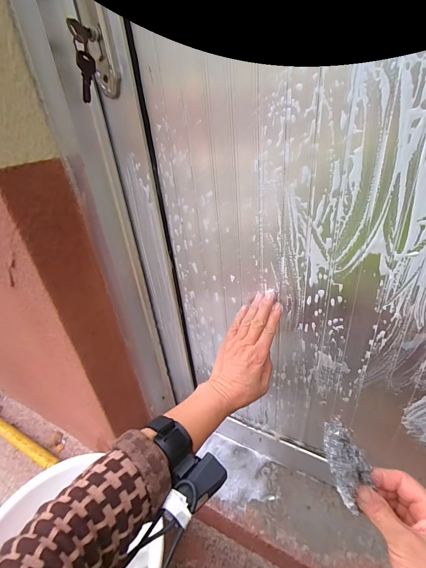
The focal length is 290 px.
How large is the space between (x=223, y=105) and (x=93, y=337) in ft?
1.447

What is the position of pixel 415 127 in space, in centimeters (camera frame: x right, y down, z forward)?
(18.6, -14.3, 26.7)

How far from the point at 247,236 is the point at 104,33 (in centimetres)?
29.5

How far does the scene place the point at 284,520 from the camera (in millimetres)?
565

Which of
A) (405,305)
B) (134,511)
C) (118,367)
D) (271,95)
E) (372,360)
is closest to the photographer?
(134,511)

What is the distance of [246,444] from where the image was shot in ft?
2.254

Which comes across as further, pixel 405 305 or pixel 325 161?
pixel 405 305

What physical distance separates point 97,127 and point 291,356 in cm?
45.6

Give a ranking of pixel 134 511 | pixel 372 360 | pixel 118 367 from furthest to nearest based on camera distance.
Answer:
1. pixel 118 367
2. pixel 372 360
3. pixel 134 511

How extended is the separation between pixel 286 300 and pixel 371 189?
0.616 feet

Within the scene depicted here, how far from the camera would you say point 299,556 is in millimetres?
522

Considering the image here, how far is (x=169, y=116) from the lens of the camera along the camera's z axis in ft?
1.239

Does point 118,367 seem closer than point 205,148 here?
No

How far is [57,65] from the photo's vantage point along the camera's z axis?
1.155ft

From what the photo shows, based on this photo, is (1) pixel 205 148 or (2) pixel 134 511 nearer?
(2) pixel 134 511

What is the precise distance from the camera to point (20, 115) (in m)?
0.368

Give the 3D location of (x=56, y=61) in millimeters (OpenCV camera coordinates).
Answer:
(-188, -268, 351)

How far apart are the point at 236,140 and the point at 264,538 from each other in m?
0.681

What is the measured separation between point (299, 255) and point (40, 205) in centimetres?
36.7

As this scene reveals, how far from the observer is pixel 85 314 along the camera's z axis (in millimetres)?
521

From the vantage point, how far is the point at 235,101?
330 mm

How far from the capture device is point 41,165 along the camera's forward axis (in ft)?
1.319

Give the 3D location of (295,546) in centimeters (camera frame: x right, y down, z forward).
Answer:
(15.2, 48.0, 53.4)
